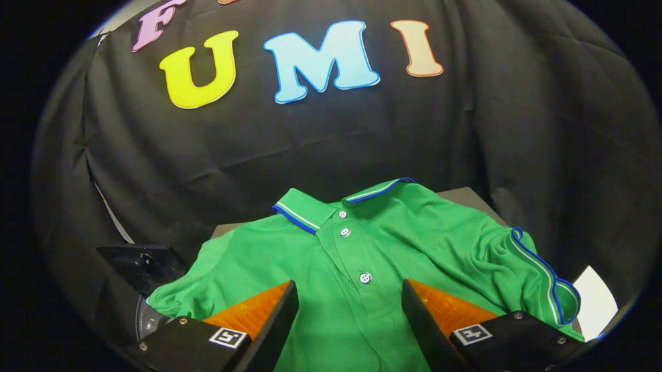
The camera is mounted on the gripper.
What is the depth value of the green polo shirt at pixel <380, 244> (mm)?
200 millimeters
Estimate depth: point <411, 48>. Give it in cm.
60.4 centimeters
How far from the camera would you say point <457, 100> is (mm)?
709 millimeters
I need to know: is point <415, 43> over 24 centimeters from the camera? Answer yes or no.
yes
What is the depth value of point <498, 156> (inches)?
25.9 inches
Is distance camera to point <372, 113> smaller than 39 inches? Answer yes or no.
yes
